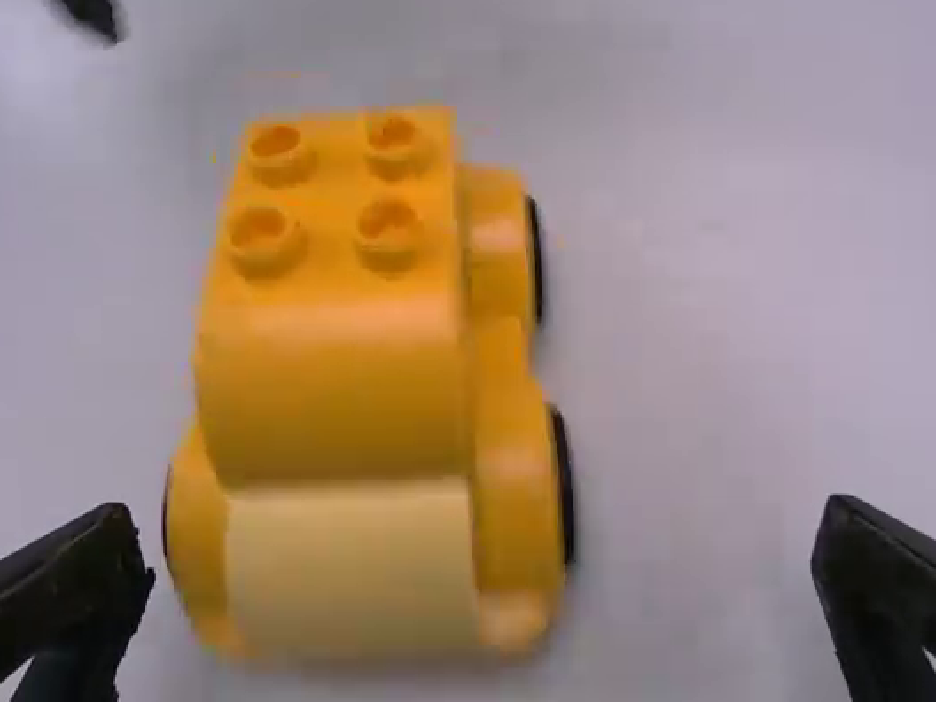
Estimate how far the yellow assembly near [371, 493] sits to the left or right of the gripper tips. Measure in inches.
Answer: left 0.6 in
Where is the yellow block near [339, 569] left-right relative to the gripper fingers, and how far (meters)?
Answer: left 0.018 m
